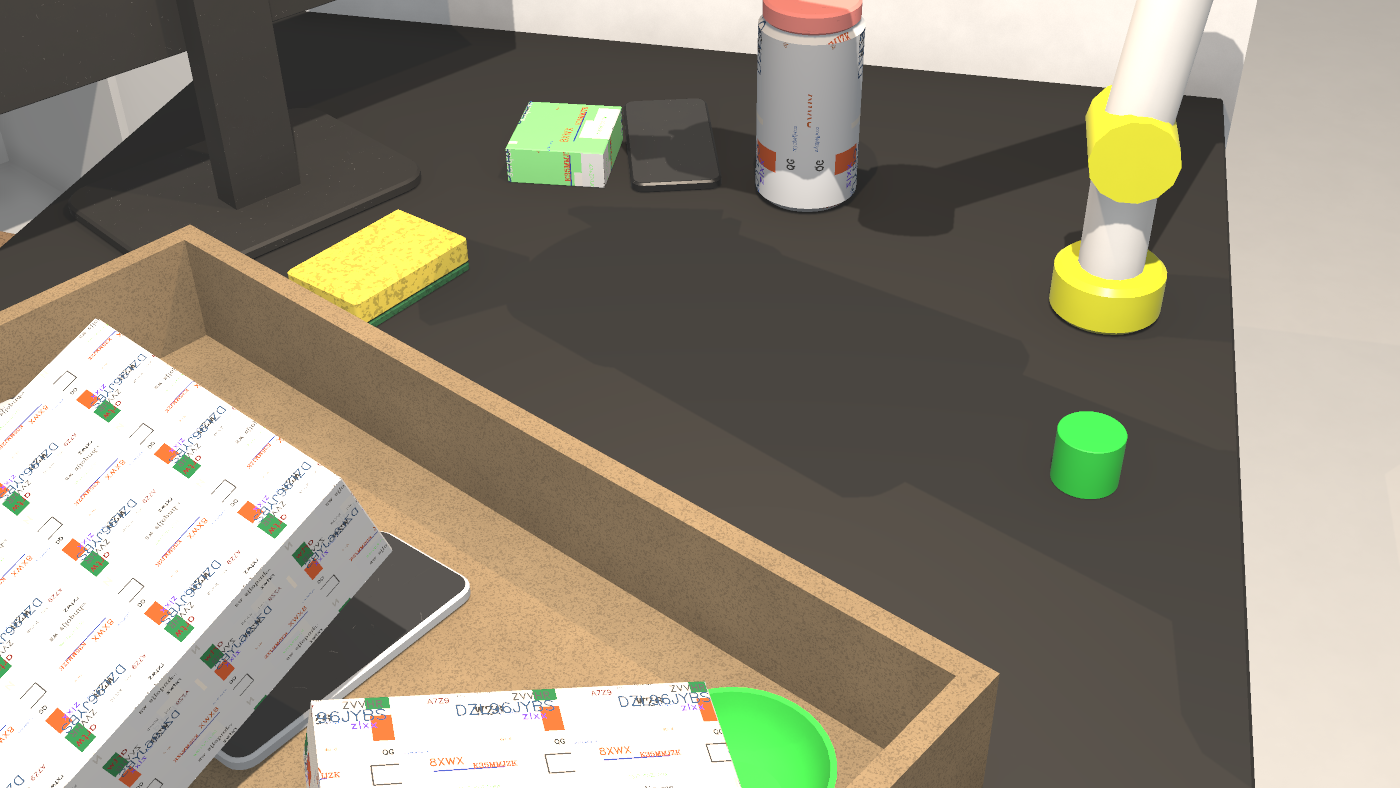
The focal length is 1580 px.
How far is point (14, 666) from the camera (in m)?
0.661
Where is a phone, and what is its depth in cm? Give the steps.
Pixel: (671, 145)
Opposite edges: (627, 149), (713, 140)
Span in pixels = sqrt((713 - 627)^2 + (149 - 140)^2) = 86 px
True span ≈ 6.8 cm
Distance = focal length * true span / span in pixels = 1580 * 6.8 / 86 = 124.9 cm
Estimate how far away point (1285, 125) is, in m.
2.668
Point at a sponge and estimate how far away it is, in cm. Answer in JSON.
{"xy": [384, 266], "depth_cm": 105.7}
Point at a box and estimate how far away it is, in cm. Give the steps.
Pixel: (565, 144)
Opposite edges: (509, 141), (619, 147)
Span in pixels = sqrt((619 - 509)^2 + (147 - 141)^2) = 110 px
True span ≈ 8.3 cm
Distance = focal length * true span / span in pixels = 1580 * 8.3 / 110 = 119.2 cm
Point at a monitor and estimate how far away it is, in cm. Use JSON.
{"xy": [237, 113], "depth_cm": 111.9}
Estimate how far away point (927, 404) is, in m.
0.973
